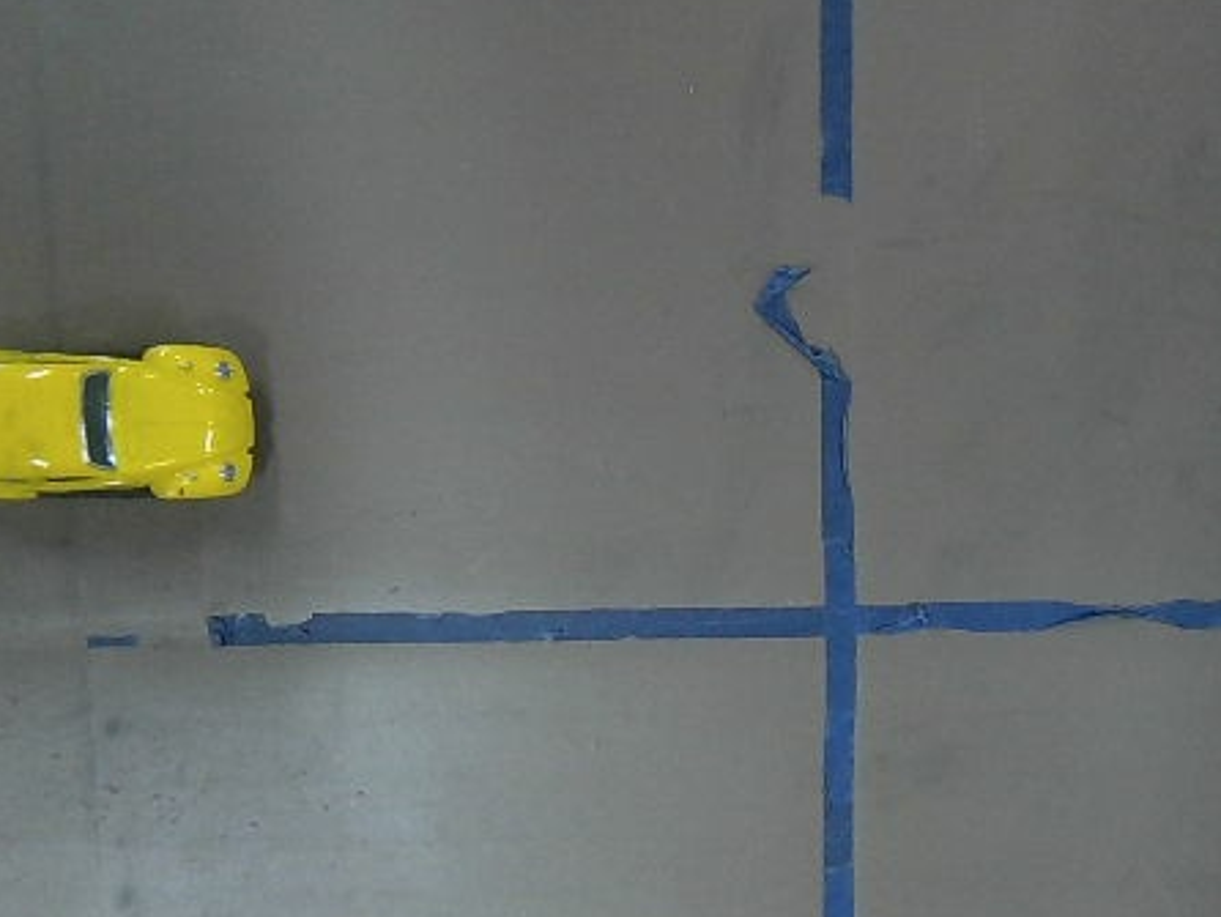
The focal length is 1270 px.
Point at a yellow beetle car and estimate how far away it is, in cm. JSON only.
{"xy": [6, 422], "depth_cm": 37.6}
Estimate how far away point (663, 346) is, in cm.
40.9
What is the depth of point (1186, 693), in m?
0.422
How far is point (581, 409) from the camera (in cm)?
41.2
